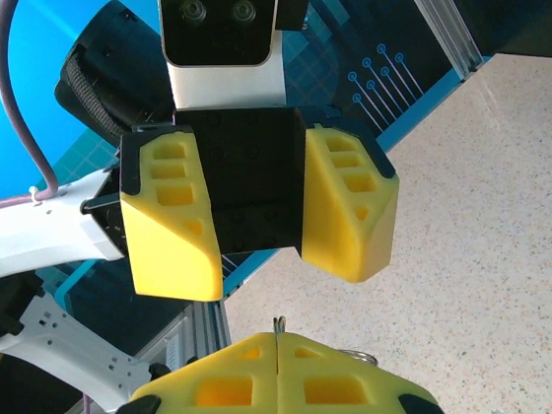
From where the camera stands, is pixel (x=205, y=233) or pixel (x=358, y=38) closer? Answer in a sentence. Of pixel (x=205, y=233) and pixel (x=358, y=38), the shallower in depth is pixel (x=205, y=233).
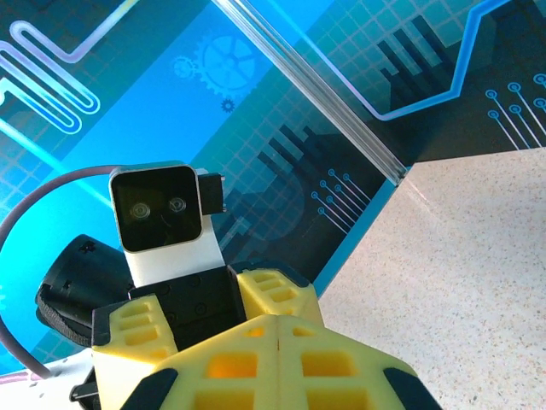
From where the camera stands, is pixel (x=252, y=259) or pixel (x=90, y=102) closer? Answer in a sentence. Of pixel (x=252, y=259) and pixel (x=90, y=102), the shallower in depth is pixel (x=90, y=102).
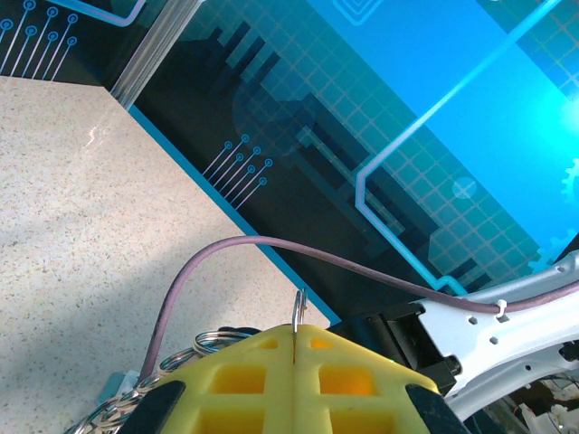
From where the camera stands, is pixel (x=340, y=350) or pixel (x=475, y=247) closer? Answer in a sentence. Of pixel (x=340, y=350) and pixel (x=475, y=247), the shallower in depth is pixel (x=340, y=350).
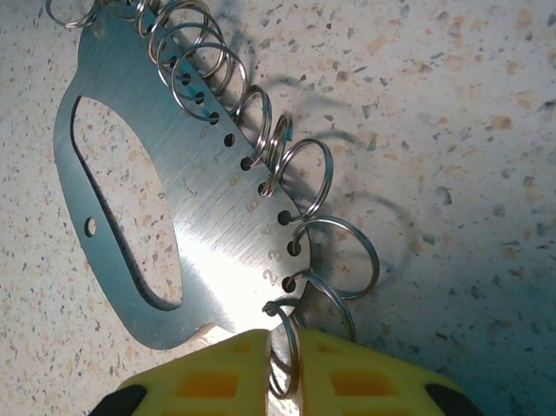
From where the camera stands, is pixel (x=160, y=91) or pixel (x=486, y=196) closer? Answer in a sentence. Of pixel (x=160, y=91) and pixel (x=486, y=196), the shallower in depth is pixel (x=486, y=196).
